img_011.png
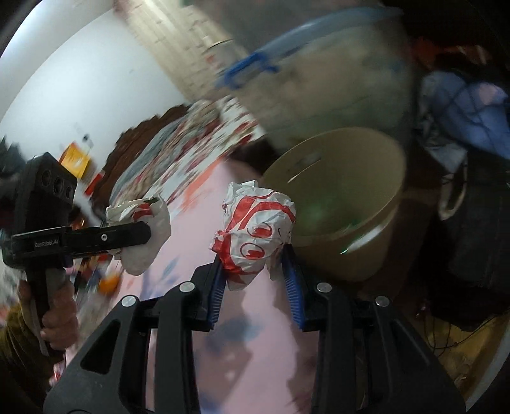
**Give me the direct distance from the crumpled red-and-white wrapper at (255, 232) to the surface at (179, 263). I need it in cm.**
22.5

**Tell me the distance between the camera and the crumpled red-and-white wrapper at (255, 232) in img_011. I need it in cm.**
10.2

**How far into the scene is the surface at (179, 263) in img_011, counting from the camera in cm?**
27.9

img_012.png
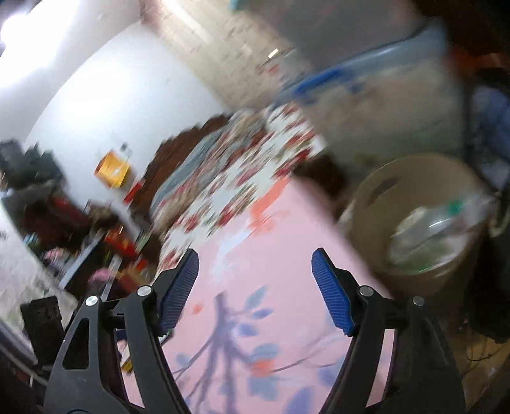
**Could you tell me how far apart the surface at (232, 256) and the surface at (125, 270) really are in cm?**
181.3

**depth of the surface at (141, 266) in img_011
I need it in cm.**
15.0

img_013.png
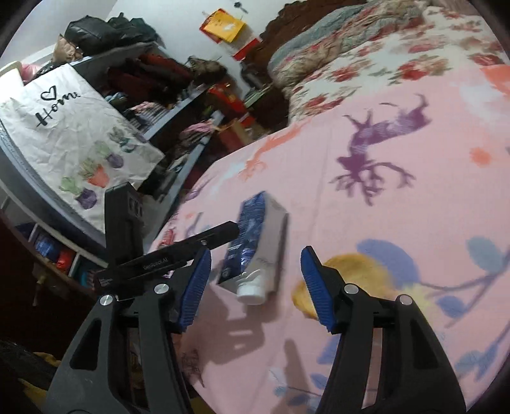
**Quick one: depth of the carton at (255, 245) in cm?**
20.0

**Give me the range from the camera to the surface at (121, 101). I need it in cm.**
116.3

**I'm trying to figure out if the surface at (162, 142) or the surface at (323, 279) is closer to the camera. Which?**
surface at (323, 279)

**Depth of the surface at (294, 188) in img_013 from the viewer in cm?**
30.5

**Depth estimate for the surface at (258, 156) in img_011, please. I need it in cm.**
64.5

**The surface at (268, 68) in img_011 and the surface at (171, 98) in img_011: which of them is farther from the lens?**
surface at (171, 98) in img_011

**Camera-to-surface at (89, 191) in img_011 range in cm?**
183.1

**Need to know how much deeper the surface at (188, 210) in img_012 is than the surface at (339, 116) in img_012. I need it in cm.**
106.9

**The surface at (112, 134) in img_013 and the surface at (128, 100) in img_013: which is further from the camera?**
surface at (128, 100) in img_013

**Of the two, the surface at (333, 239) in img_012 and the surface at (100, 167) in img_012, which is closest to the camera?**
surface at (333, 239) in img_012

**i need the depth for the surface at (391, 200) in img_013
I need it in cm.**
17.3

